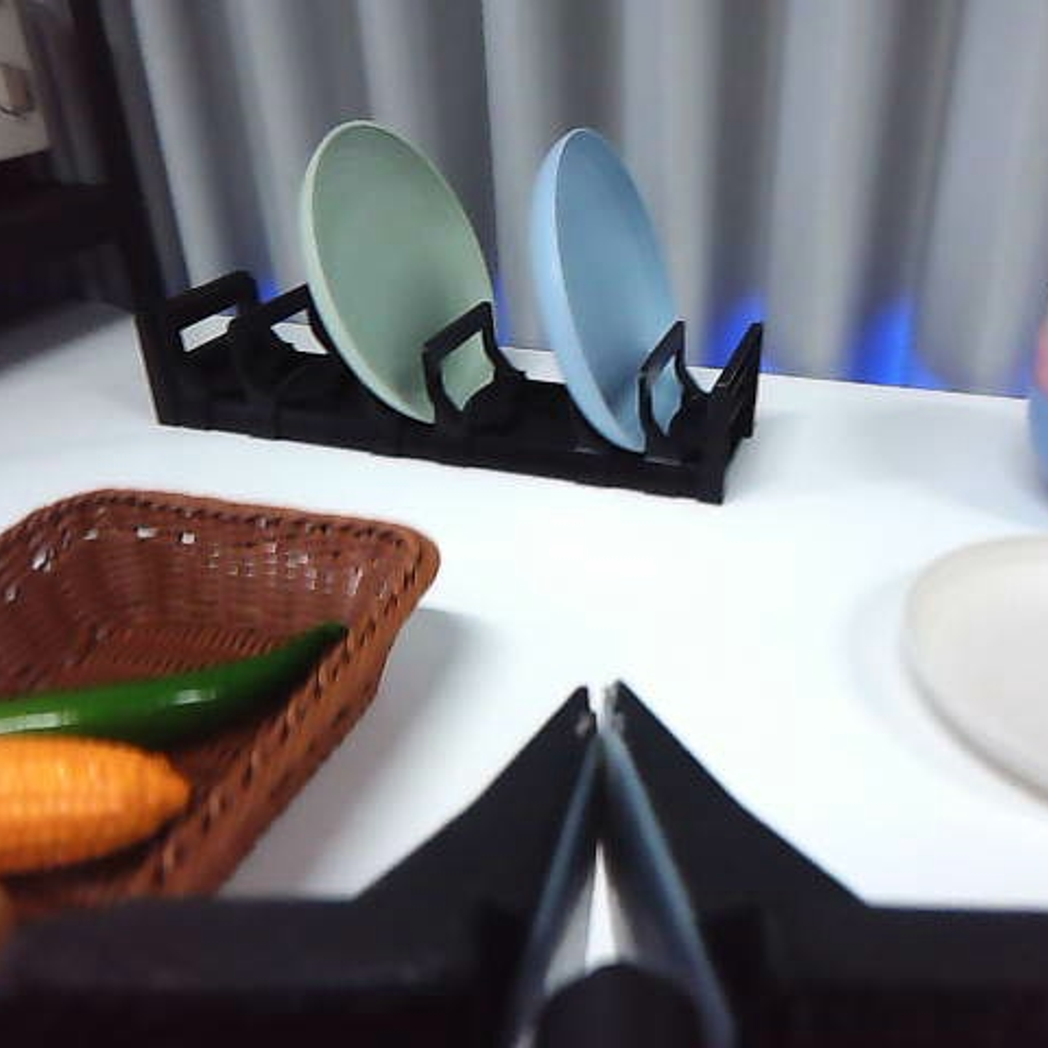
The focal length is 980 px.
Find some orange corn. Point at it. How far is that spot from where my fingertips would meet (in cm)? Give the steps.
Where the fingertips would meet: pixel (610, 757), depth ≈ 12.3 cm
Orange corn: pixel (25, 802), depth ≈ 31.4 cm
Ahead = object depth − fingertip depth = 31.4 − 12.3 = 19.1 cm
Right of the fingertips ≈ -18.4 cm
Down from the fingertips ≈ 6.0 cm
Total distance = √(ahead² + right² + down²) = √(19.1² + (-18.4)² + 6.0²) = 27.2 cm
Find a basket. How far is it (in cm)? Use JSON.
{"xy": [112, 584], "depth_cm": 46.6}
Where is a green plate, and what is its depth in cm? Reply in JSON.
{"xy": [394, 256], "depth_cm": 66.9}
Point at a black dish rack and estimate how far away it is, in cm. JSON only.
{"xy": [243, 383], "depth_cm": 67.7}
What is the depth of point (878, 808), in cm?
38.5
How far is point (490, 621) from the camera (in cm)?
49.5
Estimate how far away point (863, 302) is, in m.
0.771
